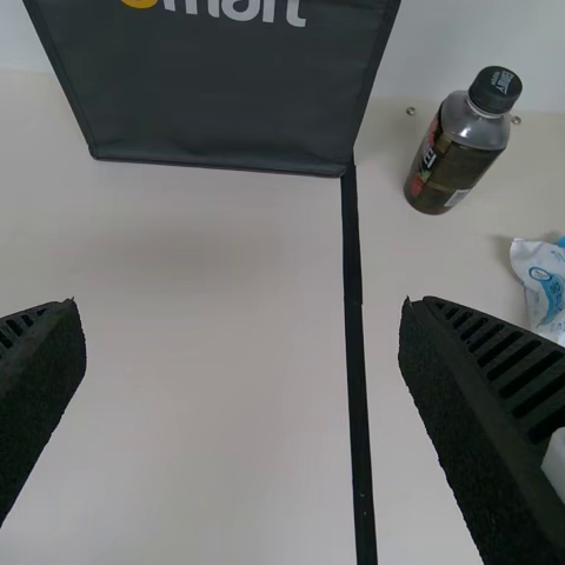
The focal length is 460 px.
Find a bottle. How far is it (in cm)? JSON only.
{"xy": [469, 132], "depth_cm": 41.5}
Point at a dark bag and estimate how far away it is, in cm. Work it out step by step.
Location: (257, 85)
Edge pixels: (62, 88), (371, 88)
Apparent span = 371 - 62 = 309 px
Physical span ≈ 29.1 cm
Distance from the camera = focal length · physical span / apparent span = 460 · 29.1 / 309 = 43.3 cm
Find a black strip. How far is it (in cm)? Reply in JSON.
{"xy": [351, 238], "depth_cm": 50.6}
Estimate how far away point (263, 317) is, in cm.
46.0
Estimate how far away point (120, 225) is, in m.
0.492
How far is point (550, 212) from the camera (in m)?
0.542
